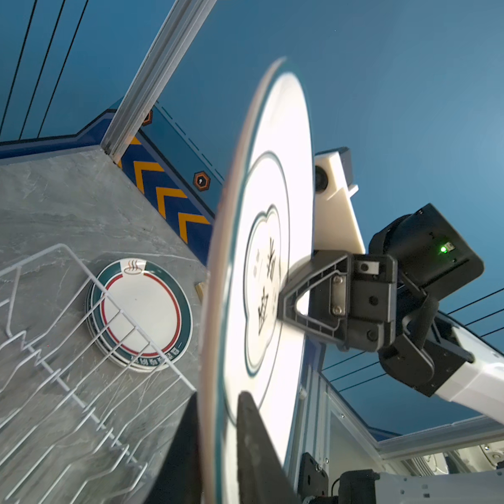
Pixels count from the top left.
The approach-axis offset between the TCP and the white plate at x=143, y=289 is 0.35 m.
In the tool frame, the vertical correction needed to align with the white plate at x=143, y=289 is 0.19 m down.
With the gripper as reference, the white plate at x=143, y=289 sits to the left.
